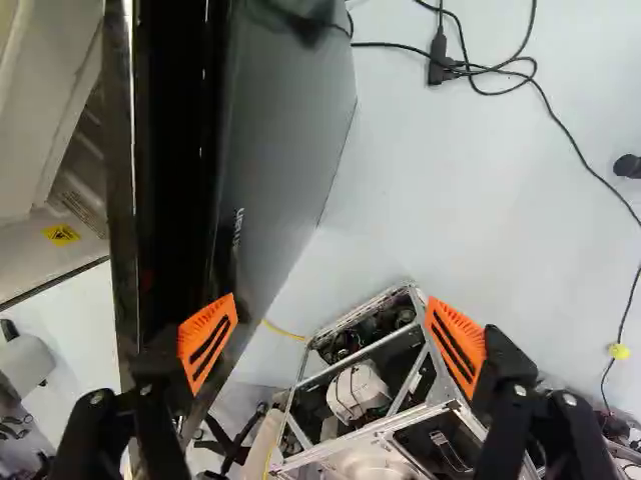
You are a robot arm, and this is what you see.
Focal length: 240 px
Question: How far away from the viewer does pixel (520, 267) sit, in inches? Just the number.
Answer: 36.2

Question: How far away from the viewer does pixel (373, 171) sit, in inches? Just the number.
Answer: 33.3

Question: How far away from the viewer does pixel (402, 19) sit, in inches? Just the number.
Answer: 26.6

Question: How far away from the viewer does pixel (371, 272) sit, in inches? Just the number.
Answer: 39.1

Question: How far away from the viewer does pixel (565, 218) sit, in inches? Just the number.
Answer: 32.9

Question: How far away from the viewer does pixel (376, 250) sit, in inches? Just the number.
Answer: 37.6

